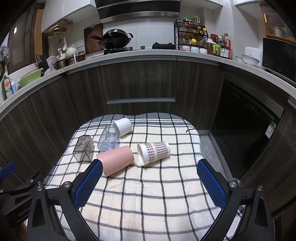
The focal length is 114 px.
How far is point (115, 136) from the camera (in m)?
0.446
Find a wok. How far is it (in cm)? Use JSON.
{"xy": [115, 40], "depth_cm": 72.5}
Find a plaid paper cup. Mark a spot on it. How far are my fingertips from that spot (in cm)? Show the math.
Where the fingertips would meet: at (150, 159), depth ~ 12.9 cm
Plaid paper cup: at (154, 151), depth ~ 32.6 cm
Ahead = object depth - fingertip depth = 32.6 - 12.9 = 19.7 cm
Right of the fingertips ~ 1.3 cm
Down from the fingertips ~ 3.4 cm
Straight-line distance = sqrt(ahead**2 + right**2 + down**2) = sqrt(19.7**2 + 1.3**2 + 3.4**2) = 20.0 cm
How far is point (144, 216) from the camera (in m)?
0.217
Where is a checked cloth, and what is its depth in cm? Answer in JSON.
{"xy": [148, 194], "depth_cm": 26.8}
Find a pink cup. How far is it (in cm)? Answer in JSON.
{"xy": [117, 160], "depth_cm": 30.4}
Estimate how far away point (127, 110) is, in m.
0.949
